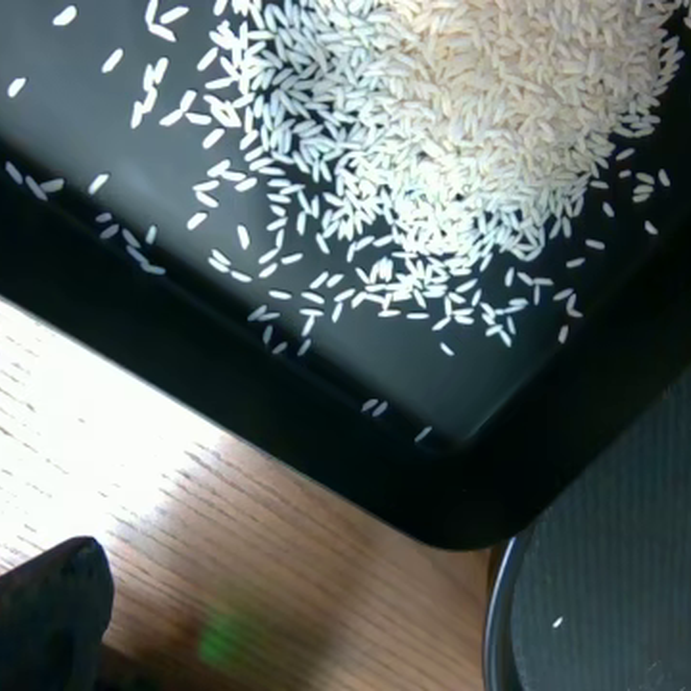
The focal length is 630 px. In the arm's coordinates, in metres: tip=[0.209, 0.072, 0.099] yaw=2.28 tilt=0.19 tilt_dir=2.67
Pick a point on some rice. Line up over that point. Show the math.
Rice: pixel (440, 116)
Spot straight below the gripper: (345, 325)
Error right in the picture ≈ 0.029 m
Error up in the picture ≈ 0.061 m
Picture right, in the arm's axes = (cos(yaw), sin(yaw)) = (cos(2.28), sin(2.28)) = (-0.651, 0.759)
Picture up, in the arm's axes = (-sin(yaw), cos(yaw)) = (-0.759, -0.651)
Move = error right * picture right + error up * picture up = 0.029 * (-0.651, 0.759) + 0.061 * (-0.759, -0.651) = (-0.065, -0.018) m
New position = tip + move = (0.209, 0.072) + (-0.065, -0.018) = (0.144, 0.054) m
Length of the move = sqrt((-0.065)^2 + (-0.018)^2) = 0.067 m
Lined up before moving (within 0.02 m)? 0.067 >= 0.02, so no
